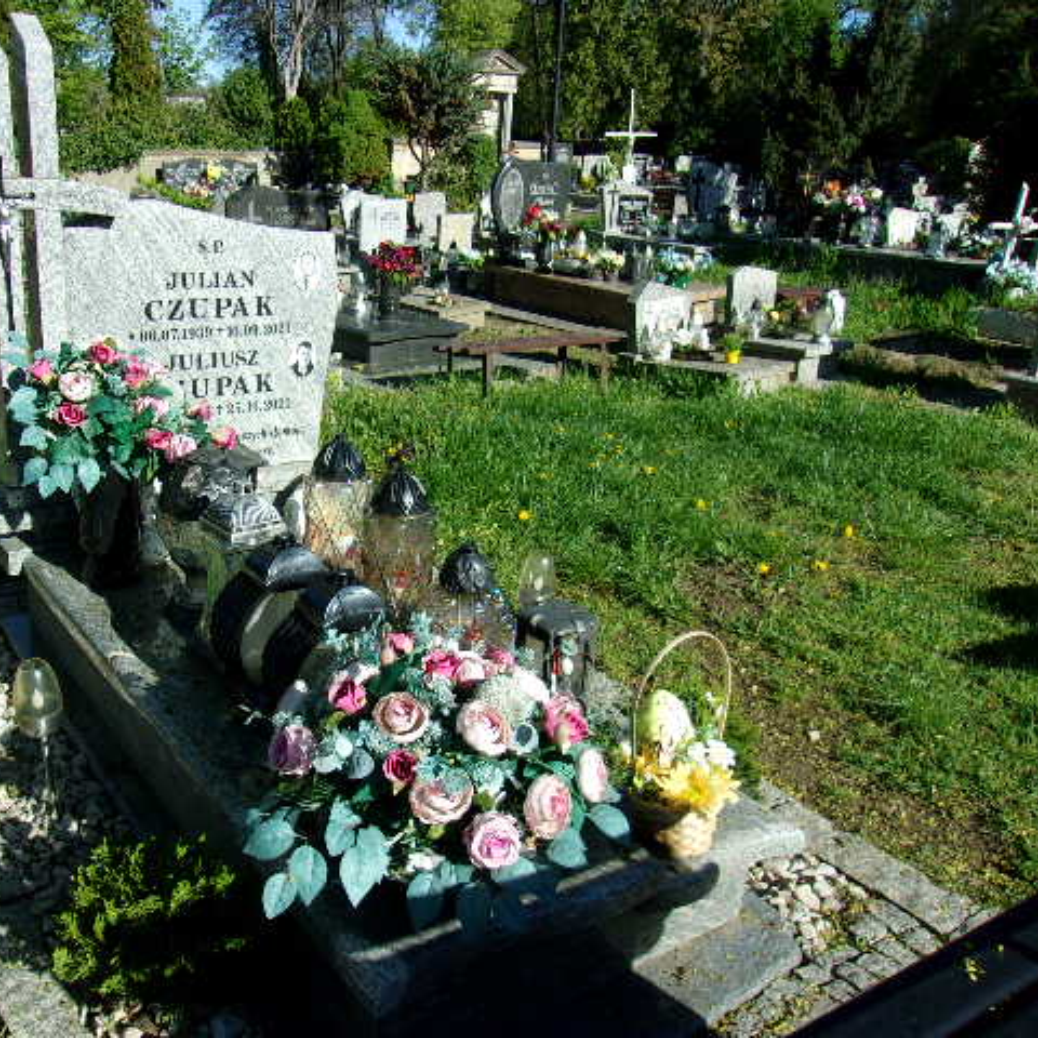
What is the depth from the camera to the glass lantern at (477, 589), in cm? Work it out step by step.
Edges: (462, 544), (507, 648)
Actual span across the line of sight ~ 25.5 cm
Span in the image = sqrt((507 - 462)**2 + (648 - 544)**2) = 113 px
Focal length ~ 1080 px
Distance from the camera = focal length * actual span / span in the image = 1080 * 25.5 / 113 = 243.7 cm
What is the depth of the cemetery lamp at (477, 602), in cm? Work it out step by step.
Edges: (462, 544), (507, 648)
Actual span across the line of sight ~ 25.5 cm
Span in the image = sqrt((507 - 462)**2 + (648 - 544)**2) = 113 px
Distance from the camera = focal length * actual span / span in the image = 1080 * 25.5 / 113 = 243.7 cm
